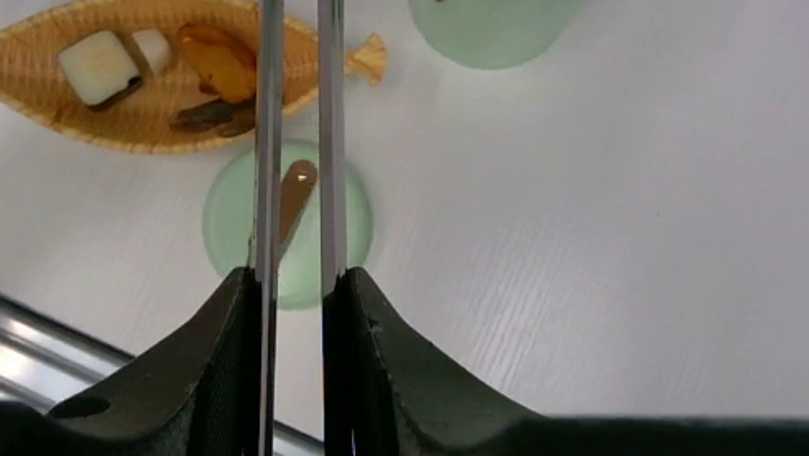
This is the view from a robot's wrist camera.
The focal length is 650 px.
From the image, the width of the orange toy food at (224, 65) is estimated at 0.036 meters.
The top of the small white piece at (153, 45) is 0.036 meters above the table.
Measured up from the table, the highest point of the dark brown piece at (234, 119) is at 0.038 meters.
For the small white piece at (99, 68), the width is 0.041 meters.
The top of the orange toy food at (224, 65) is 0.040 meters above the table.
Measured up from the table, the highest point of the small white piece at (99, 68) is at 0.038 meters.
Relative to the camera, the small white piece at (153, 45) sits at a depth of 0.407 meters.
